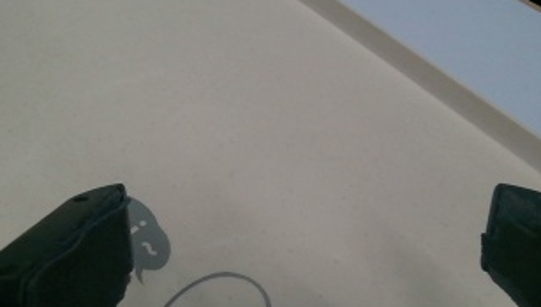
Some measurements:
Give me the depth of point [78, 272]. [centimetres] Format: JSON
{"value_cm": 6.6}
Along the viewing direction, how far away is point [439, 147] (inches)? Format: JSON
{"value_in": 7.3}
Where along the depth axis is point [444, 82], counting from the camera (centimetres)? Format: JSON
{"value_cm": 21.4}
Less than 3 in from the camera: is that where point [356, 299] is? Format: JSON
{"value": false}
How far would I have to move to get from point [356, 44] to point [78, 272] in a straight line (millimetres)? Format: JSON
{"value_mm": 210}
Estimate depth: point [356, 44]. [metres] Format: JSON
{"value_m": 0.237}
